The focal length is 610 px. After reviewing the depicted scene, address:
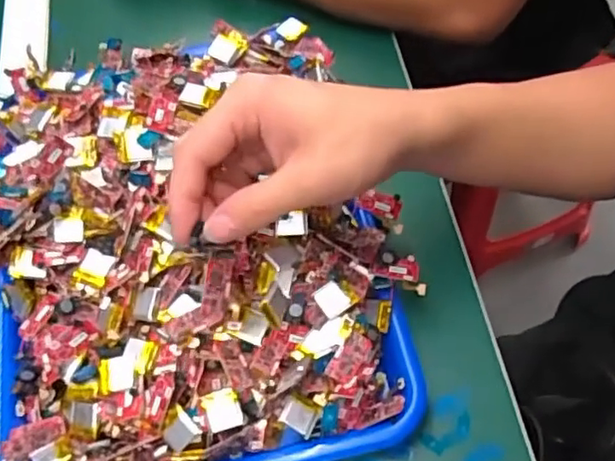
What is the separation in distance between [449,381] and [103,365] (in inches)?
8.07

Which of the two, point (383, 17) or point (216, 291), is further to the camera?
point (383, 17)

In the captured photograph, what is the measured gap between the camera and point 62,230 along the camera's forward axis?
1.244 feet

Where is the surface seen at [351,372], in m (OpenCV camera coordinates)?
(0.024, 0.078, 0.331)

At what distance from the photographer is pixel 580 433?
463 millimetres

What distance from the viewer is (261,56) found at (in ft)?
1.513

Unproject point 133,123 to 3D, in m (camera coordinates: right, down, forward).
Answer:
(-0.107, -0.066, 0.391)

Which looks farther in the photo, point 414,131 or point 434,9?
point 434,9

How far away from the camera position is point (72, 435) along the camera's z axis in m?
0.351

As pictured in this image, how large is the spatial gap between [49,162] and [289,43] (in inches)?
7.64

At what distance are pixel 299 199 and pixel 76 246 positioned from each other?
6.22 inches

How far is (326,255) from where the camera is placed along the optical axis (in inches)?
14.53

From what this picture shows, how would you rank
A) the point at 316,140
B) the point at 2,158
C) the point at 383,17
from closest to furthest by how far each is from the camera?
1. the point at 316,140
2. the point at 2,158
3. the point at 383,17

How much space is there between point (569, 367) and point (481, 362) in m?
0.170

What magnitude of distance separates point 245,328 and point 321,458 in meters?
0.084

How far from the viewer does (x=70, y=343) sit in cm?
35.1

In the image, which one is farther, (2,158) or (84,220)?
(2,158)

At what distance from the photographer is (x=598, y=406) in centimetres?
44.6

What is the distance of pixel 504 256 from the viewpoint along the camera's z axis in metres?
1.072

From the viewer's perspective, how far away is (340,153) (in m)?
0.293

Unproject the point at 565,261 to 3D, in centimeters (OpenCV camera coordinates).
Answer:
(47.1, 5.6, 109.0)

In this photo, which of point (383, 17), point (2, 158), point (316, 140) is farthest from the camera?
point (383, 17)

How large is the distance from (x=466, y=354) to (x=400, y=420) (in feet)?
0.235
